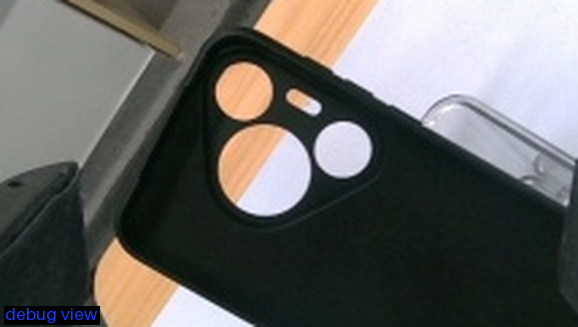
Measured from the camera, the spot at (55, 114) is 52.0 inches away.
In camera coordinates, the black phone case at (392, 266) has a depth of 7.2 inches.
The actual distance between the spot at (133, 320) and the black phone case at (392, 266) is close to 9.6 inches.
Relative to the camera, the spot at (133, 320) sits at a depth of 14.7 inches.
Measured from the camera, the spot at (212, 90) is 6.9 inches away.
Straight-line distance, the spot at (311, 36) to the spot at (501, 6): 4.8 inches.
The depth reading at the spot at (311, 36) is 13.8 inches.
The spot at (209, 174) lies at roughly 7.1 inches from the camera.
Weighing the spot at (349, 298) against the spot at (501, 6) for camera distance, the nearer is the spot at (349, 298).
